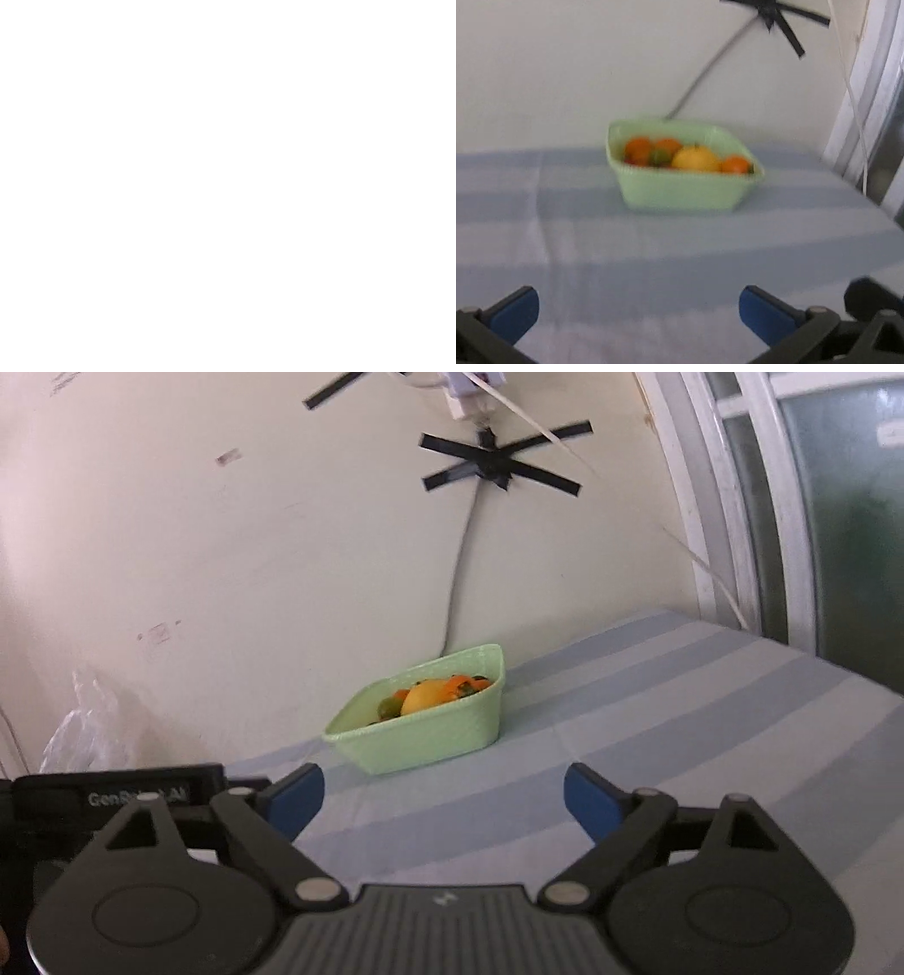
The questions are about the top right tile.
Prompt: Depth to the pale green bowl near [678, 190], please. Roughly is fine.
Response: 13 in.

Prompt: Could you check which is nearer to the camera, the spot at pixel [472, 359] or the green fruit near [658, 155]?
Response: The spot at pixel [472, 359].

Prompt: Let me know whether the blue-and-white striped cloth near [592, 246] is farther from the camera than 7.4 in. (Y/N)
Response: Y.

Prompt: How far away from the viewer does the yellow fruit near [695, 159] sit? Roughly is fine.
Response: 13 in.

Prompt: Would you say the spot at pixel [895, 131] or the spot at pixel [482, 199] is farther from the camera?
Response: The spot at pixel [895, 131].

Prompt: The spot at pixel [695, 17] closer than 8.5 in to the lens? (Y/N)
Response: N.

